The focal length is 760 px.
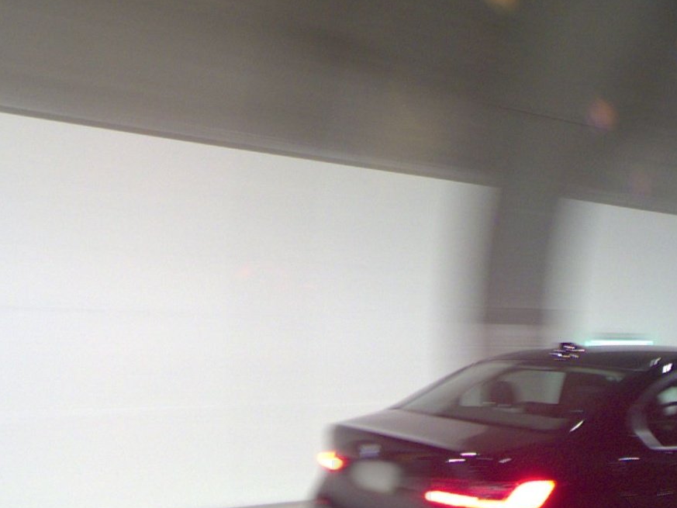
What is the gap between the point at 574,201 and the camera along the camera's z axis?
8.65 metres

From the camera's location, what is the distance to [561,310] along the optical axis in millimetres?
8811

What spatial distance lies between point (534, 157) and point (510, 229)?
774 millimetres

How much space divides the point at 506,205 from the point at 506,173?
15.2 inches

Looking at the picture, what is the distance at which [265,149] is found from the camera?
685cm

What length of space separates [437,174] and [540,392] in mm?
4694

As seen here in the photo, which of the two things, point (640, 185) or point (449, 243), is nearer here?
point (449, 243)

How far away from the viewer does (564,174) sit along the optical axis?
8465 mm

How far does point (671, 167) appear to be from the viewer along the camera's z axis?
9.24 meters

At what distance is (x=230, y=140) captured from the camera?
666 cm

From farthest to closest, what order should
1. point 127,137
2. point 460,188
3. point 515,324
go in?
1. point 515,324
2. point 460,188
3. point 127,137

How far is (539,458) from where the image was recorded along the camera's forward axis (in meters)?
3.04

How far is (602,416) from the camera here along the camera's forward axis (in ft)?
10.3

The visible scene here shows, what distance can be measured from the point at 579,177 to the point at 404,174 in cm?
229

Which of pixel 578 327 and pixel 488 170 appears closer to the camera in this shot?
pixel 488 170

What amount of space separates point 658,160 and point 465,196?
2730 millimetres

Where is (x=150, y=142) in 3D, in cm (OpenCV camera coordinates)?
(-150, -85, 631)

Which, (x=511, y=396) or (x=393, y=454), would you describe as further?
(x=511, y=396)

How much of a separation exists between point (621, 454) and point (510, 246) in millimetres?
5398

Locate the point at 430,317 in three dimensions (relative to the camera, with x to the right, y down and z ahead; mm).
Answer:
(973, 637, 7889)

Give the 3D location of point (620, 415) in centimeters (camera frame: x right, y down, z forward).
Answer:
(120, 66, 317)

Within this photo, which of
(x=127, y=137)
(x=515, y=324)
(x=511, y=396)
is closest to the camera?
(x=511, y=396)

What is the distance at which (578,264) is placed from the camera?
29.2ft
